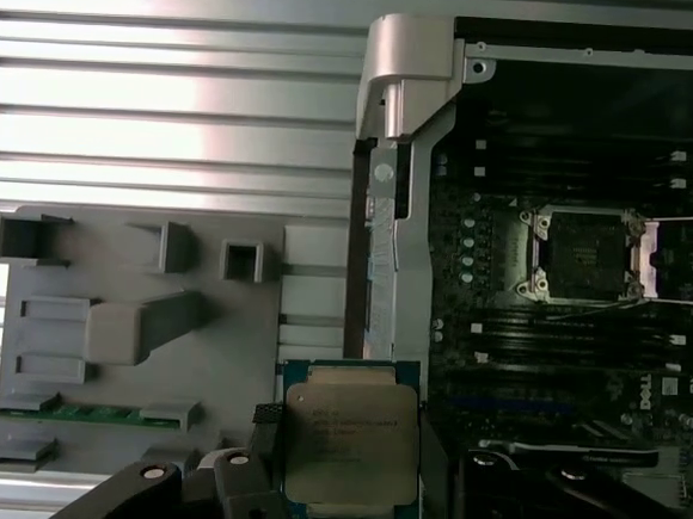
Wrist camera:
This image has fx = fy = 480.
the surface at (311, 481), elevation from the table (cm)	22
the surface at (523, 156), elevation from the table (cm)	2
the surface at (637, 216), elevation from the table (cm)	2
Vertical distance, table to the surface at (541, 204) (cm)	2
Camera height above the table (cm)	38
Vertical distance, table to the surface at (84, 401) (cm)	0
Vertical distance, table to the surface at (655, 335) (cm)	2
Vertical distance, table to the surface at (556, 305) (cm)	2
